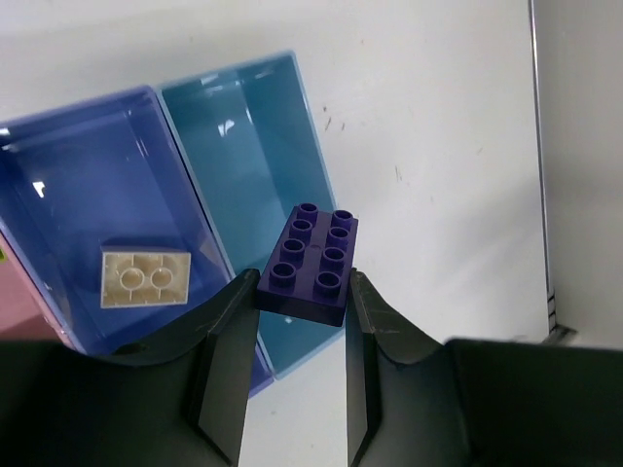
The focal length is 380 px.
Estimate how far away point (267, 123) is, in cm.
24.6
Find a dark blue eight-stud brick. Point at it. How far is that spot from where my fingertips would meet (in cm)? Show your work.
Where the fingertips would meet: pixel (295, 279), depth ≈ 14.9 cm
Dark blue eight-stud brick: pixel (311, 261), depth ≈ 14.7 cm
Forward = object depth - fingertip depth = 14.7 - 14.9 = -0.2 cm
Right of the fingertips ≈ 0.6 cm
Down from the fingertips ≈ -0.7 cm
Distance = √(forward² + right² + down²) = √((-0.2)² + 0.6² + (-0.7)²) = 0.9 cm
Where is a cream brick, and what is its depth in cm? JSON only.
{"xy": [145, 277], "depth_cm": 21.7}
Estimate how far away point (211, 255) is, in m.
0.202
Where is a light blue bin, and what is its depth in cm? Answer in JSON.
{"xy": [243, 126], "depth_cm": 25.8}
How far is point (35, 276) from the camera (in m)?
0.150
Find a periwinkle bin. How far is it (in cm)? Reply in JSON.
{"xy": [78, 165], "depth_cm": 20.9}
